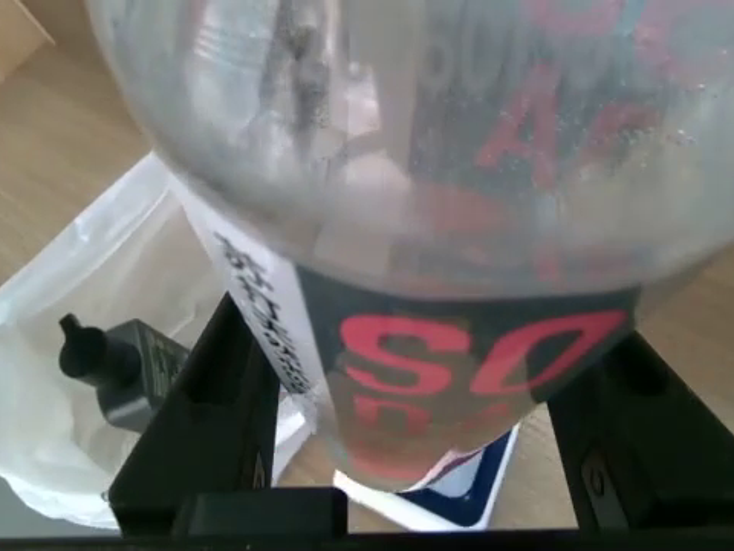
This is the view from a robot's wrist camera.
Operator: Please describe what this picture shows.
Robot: A gripper with black jaws holds a clear bottle with a dark and red label above a wood-toned surface, on which lie a whitish translucent plastic bag with a small black bottle on it and a partly hidden white and dark blue item.
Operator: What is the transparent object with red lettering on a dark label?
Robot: It is a clear plastic bottle.
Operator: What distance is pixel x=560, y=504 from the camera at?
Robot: It's about 319 millimeters away.
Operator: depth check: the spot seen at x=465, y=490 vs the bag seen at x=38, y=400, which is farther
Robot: That would be the bag.
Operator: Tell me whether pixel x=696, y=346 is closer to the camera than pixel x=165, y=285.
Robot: yes
